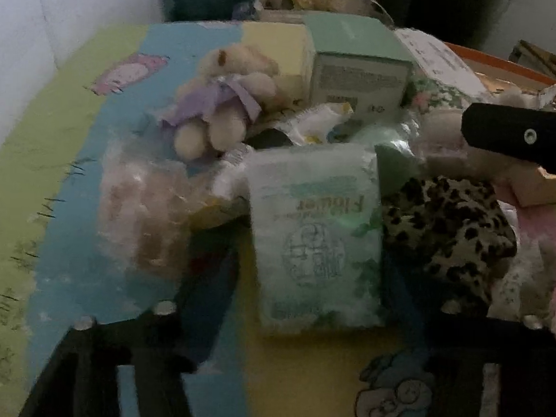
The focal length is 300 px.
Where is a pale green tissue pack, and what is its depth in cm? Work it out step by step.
Location: (316, 202)
Edge pixels: (254, 244), (381, 233)
Apparent span = sqrt((381 - 254)^2 + (244 - 233)^2) = 127 px
Real span ≈ 4.9 cm
Depth = focal length * real span / apparent span = 300 * 4.9 / 127 = 11.6 cm
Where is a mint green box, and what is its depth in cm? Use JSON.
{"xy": [355, 62], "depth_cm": 16.8}
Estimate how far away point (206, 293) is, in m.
0.09
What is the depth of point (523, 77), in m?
0.35
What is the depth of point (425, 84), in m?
0.18
